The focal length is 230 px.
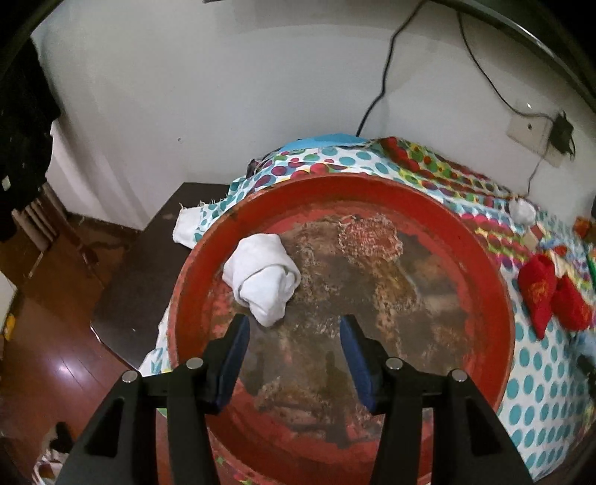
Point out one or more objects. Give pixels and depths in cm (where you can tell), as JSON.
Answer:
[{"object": "worn red round tray", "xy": [502, 299]}, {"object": "rolled white sock", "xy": [265, 282], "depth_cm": 17.4}]

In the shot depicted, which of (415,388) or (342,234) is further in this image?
(342,234)

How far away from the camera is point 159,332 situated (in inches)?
13.37

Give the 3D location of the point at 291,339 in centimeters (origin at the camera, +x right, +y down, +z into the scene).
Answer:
(-0.2, 7.1, 19.1)

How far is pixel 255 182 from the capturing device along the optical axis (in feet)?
1.098

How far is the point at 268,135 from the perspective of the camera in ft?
1.413

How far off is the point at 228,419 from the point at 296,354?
82 mm

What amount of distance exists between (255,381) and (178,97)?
57.2cm

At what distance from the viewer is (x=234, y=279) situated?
0.187 metres

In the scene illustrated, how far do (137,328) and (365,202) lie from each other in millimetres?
450

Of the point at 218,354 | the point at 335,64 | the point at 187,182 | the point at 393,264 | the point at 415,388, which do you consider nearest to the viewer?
the point at 415,388

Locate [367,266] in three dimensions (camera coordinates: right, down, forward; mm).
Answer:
(76, 10, 228)

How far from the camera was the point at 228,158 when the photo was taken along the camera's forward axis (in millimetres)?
508

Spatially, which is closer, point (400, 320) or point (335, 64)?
point (400, 320)

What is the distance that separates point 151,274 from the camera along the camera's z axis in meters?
0.419

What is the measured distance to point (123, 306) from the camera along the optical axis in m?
0.375

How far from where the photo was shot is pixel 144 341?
33.3 cm

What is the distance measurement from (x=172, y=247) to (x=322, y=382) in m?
0.432
